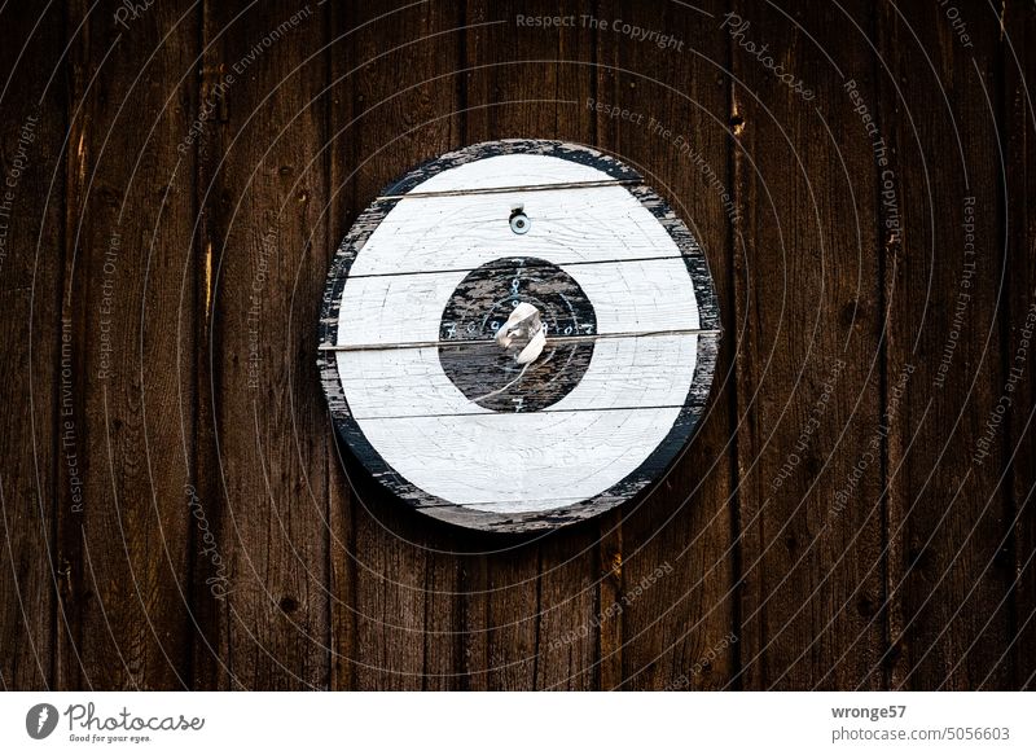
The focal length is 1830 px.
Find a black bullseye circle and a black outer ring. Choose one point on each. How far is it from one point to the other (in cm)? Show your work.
Black bullseye circle: pixel (492, 312), depth ≈ 209.7 cm
Black outer ring: pixel (562, 512), depth ≈ 208.5 cm
Difference in the image plane ≈ 24.1 cm
Depth difference = 209.7 − 208.5 = 1.2 cm
Distance = √(difference in the image plane² + depth difference²) = √(24.1² + 1.2²) = 24.1 cm
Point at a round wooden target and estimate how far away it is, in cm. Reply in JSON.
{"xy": [497, 303], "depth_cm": 209.6}
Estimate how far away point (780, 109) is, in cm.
214.8
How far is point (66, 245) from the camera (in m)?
2.22
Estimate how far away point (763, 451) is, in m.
2.13
